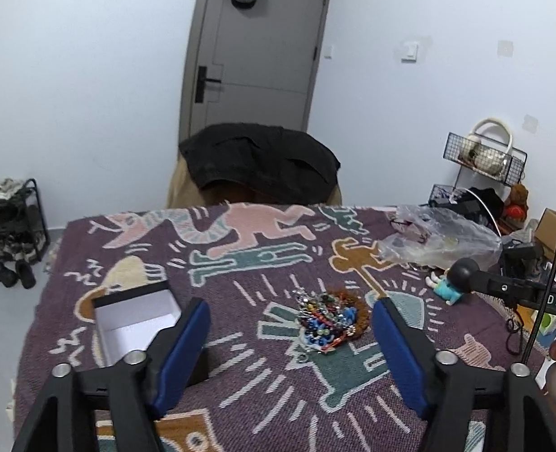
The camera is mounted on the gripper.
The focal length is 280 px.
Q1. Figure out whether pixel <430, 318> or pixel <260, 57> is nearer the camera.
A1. Pixel <430, 318>

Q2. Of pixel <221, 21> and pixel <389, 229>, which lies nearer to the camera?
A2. Pixel <389, 229>

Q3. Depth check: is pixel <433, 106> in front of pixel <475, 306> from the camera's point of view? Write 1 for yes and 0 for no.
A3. 0

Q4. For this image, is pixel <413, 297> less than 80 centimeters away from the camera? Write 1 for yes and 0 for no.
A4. 1

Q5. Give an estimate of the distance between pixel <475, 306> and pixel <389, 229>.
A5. 30.9 centimeters

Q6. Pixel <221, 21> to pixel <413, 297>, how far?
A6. 173.5 centimeters

